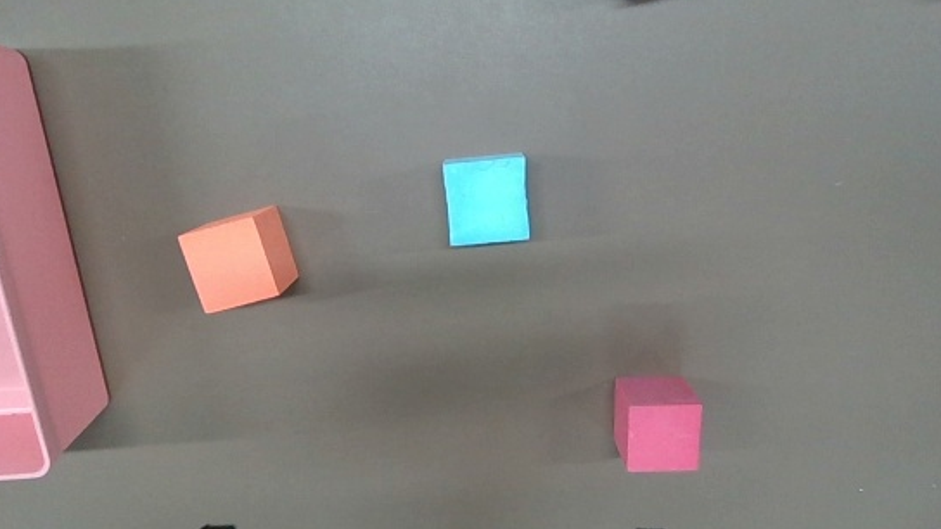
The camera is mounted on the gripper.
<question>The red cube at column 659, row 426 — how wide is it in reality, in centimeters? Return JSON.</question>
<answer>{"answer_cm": 7.1}</answer>
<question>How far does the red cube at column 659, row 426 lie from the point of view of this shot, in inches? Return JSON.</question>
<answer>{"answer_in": 20.9}</answer>
